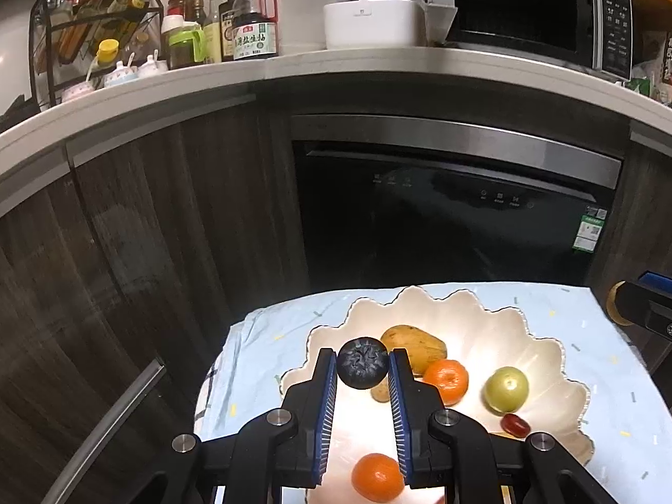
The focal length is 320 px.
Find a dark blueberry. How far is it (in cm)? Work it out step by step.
Location: (364, 362)
Endpoints: (362, 337), (362, 389)
Apparent size = 389 − 337 = 52 px
Real size ≈ 2.1 cm
Depth = focal length × real size ÷ apparent size = 320 × 2.1 ÷ 52 = 12.9 cm
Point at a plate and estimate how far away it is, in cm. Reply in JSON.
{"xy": [556, 364], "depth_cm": 26.9}
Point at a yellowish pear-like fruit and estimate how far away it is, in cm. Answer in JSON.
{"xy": [415, 342], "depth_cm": 31.5}
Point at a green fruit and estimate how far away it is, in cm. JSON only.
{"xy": [506, 388], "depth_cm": 26.8}
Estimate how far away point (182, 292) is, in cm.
44.6
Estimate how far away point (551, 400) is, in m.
0.259
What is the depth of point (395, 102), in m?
0.447
